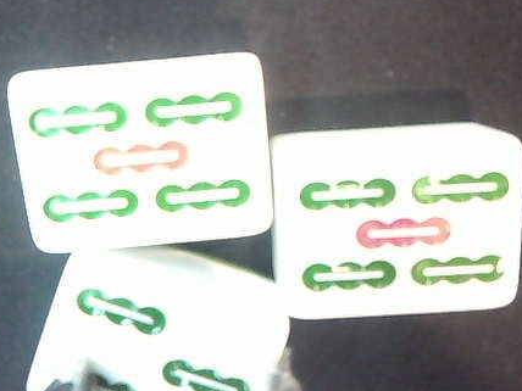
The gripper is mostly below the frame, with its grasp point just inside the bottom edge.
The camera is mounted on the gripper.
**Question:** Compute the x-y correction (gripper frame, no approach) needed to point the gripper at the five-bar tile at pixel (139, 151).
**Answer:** 7 mm left, then 32 mm up.

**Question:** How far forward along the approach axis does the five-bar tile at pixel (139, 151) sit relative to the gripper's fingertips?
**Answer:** 24 mm.

